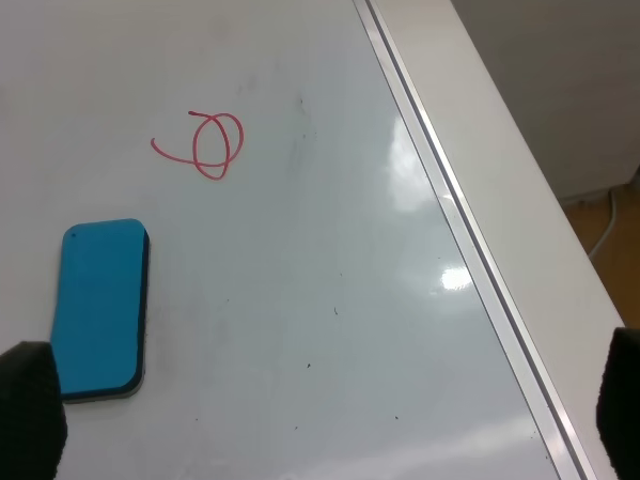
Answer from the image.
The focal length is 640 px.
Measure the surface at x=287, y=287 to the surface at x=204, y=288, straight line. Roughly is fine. Estimated: 53 millimeters.
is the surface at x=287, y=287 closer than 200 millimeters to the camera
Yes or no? no
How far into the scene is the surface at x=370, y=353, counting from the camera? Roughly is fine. The surface at x=370, y=353 sits about 380 millimeters away.
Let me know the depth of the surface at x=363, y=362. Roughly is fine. About 377 millimeters from the camera.
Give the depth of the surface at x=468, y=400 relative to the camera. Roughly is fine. I'd say 364 millimeters.
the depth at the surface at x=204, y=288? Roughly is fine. Roughly 407 millimeters from the viewpoint.
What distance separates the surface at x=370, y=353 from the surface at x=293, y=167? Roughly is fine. Close to 155 millimeters.
